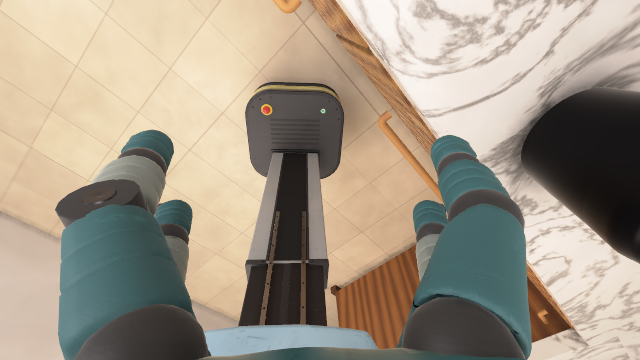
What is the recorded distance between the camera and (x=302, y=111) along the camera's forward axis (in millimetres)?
1120

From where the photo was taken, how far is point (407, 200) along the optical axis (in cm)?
172.0

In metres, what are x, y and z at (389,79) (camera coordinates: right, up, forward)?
(0.131, 0.189, 0.484)

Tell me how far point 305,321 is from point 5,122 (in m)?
1.87

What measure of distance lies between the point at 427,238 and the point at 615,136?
43.1 centimetres

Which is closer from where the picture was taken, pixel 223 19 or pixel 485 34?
pixel 485 34

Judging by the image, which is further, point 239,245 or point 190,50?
point 239,245

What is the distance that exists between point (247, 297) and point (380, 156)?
1.16 meters

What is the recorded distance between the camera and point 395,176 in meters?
1.61

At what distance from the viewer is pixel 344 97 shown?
133.9 cm

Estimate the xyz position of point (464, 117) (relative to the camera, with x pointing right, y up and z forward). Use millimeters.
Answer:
(262, 113, 468)

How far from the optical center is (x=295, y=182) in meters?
0.99

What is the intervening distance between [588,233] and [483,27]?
616mm

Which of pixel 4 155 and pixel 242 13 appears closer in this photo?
pixel 242 13

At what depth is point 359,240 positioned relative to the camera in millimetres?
1898

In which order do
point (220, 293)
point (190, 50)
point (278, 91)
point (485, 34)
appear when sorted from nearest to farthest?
point (485, 34)
point (278, 91)
point (190, 50)
point (220, 293)

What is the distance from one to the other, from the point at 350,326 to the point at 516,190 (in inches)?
64.40

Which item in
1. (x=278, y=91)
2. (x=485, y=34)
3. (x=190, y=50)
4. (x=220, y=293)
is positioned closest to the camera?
(x=485, y=34)

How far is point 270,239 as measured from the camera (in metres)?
0.73

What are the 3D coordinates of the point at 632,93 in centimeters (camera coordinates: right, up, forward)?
(46.8, 13.0, 38.6)

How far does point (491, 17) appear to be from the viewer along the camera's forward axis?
38.6cm

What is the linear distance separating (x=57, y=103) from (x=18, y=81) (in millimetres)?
163

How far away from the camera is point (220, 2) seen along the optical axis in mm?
1101
